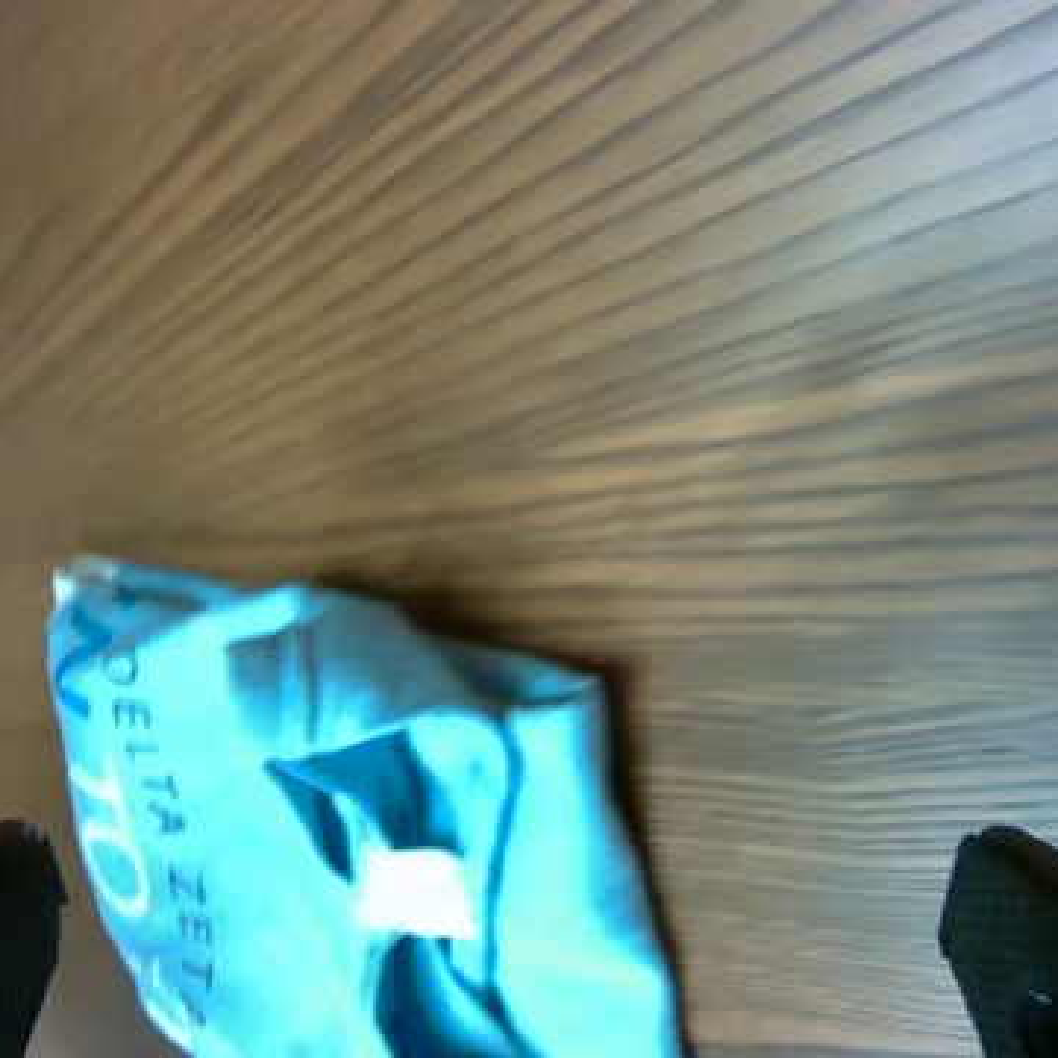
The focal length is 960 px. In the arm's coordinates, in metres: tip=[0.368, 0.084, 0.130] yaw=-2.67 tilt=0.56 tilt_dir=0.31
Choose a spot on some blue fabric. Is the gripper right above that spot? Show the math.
Blue fabric: pixel (298, 739)
Going straight down, the gripper lands at: (844, 505)
Gap right in the image ≈ -0.112 m
Gap up in the image ≈ -0.066 m
Image right, in the arm's axes = (cos(yaw), sin(yaw)) = (cos(-2.67), sin(-2.67)) = (-0.891, -0.454)
Image up, in the arm's axes = (-sin(yaw), cos(yaw)) = (0.454, -0.891)
Move = gap right × image right + gap up × image up = -0.112 × (-0.891, -0.454) + (-0.066) × (0.454, -0.891) = (0.070, 0.110) m
Goal = tip + move = (0.368, 0.084) + (0.070, 0.110) = (0.438, 0.194) m
Length of the move = √(0.070² + 0.110²) = 0.130 m
Lined up (within 0.02 m)? 0.130 ≥ 0.02, so no
